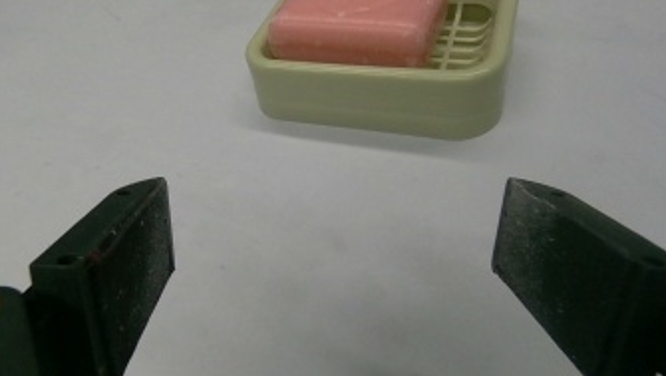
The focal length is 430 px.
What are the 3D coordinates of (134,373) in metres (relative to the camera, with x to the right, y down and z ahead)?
(-0.074, 0.069, 0.154)

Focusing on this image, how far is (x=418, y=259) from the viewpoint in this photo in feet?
0.545

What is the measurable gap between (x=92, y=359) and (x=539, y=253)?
3.26 inches

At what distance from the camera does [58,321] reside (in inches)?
2.45

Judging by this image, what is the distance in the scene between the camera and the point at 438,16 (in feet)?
0.652

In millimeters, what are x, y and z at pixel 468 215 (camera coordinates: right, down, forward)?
(52, 11, 174)

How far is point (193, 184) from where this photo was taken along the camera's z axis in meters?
0.208

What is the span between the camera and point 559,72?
21.4 cm

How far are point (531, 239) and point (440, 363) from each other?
7.0 cm

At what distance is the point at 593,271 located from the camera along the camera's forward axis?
0.076 meters

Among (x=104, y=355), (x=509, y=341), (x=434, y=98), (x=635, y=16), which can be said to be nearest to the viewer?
(x=104, y=355)

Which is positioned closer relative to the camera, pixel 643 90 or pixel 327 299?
pixel 327 299

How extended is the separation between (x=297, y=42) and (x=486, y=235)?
0.119 m

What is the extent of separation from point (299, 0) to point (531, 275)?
0.554 feet

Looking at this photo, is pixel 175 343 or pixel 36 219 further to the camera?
pixel 36 219

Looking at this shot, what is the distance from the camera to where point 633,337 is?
2.75 inches

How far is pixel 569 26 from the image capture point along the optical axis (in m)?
0.233

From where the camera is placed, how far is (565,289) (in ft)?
0.269

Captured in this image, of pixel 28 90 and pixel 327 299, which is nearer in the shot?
pixel 327 299

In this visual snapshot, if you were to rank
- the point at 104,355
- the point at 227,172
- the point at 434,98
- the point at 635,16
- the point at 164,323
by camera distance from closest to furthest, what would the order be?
the point at 104,355 < the point at 164,323 < the point at 434,98 < the point at 227,172 < the point at 635,16

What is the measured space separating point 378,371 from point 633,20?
0.215m

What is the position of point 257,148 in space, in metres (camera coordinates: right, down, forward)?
(-0.038, -0.020, 0.216)

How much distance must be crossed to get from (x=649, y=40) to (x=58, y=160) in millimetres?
314
